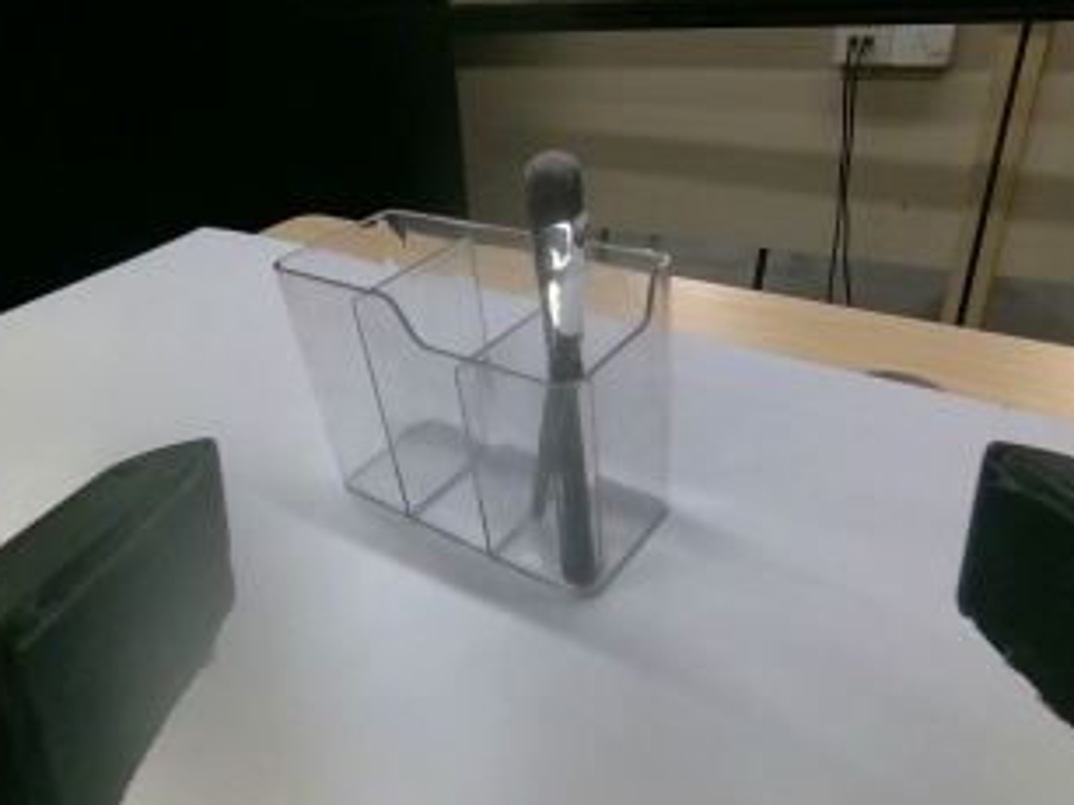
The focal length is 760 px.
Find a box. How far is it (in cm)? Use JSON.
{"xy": [484, 393], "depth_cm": 22.7}
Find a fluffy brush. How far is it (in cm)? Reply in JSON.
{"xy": [557, 190], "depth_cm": 24.7}
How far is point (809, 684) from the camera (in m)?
0.218
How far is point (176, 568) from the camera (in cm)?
7.5
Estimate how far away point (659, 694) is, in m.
0.221
